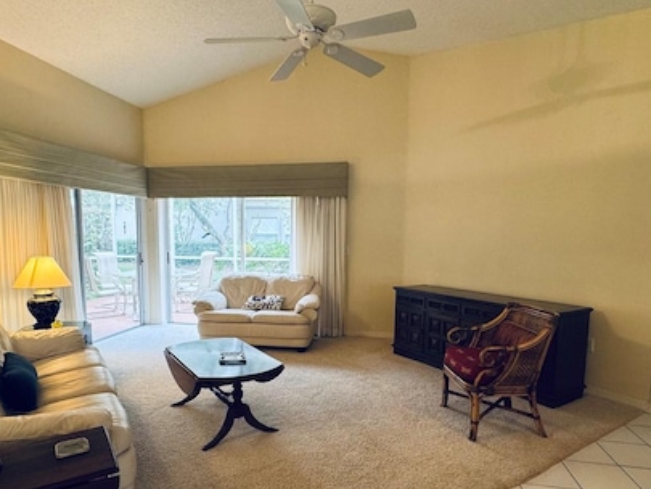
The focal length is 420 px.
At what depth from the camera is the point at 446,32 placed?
4384 mm

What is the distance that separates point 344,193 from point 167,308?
9.66 feet

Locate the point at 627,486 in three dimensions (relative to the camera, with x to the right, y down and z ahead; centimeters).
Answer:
(165, 133, 230)

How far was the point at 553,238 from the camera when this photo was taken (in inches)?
154

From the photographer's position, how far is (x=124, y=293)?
18.8ft

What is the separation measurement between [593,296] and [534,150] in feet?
4.64

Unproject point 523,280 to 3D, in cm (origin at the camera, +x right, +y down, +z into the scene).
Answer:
(187, 36, 411)

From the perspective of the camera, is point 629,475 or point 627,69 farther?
point 627,69

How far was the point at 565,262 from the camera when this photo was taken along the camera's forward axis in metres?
3.83

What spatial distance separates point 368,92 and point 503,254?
251 centimetres

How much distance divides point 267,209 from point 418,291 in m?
2.40

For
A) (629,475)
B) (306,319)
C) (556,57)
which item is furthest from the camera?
(306,319)

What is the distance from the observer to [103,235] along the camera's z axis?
517cm

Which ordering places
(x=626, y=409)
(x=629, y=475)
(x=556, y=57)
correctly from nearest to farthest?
(x=629, y=475) < (x=626, y=409) < (x=556, y=57)

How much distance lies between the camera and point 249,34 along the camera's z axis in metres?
4.46

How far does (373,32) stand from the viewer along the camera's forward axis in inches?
104

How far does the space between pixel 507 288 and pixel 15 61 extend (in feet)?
16.4

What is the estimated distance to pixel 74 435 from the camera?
1.58 metres

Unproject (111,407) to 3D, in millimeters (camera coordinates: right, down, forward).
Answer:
(-1112, 850, 2085)

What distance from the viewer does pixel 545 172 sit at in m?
3.99

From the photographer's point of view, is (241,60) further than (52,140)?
Yes

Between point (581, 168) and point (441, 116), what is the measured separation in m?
1.64
